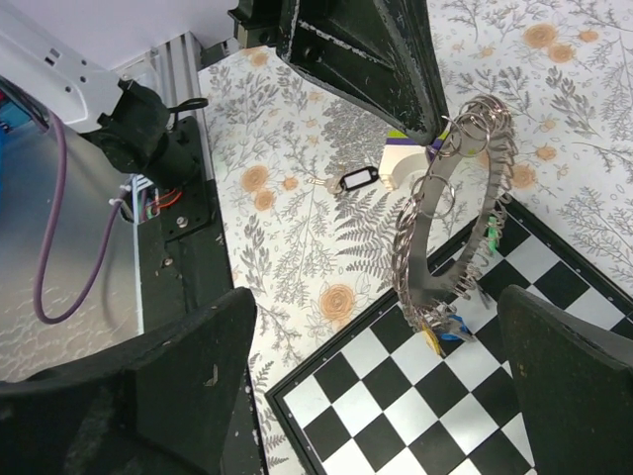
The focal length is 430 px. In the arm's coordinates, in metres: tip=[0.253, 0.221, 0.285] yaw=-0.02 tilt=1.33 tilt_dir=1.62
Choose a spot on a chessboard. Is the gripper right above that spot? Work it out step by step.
Chessboard: at (391, 410)
Spot straight below the gripper: (457, 385)
Gap right in the image ≈ -0.061 m
Gap up in the image ≈ -0.018 m
Image right, in the arm's axes = (cos(yaw), sin(yaw)) = (cos(-0.02), sin(-0.02)) = (1.000, -0.020)
Image up, in the arm's axes = (-sin(yaw), cos(yaw)) = (0.020, 1.000)
Move = gap right × image right + gap up × image up = -0.061 × (1.000, -0.020) + (-0.018) × (0.020, 1.000) = (-0.061, -0.017) m
Goal = tip + move = (0.253, 0.221) + (-0.061, -0.017) = (0.192, 0.204) m
Length of the move = √((-0.061)² + (-0.017)²) = 0.063 m
Lined up (within 0.02 m)? 0.063 ≥ 0.02, so no
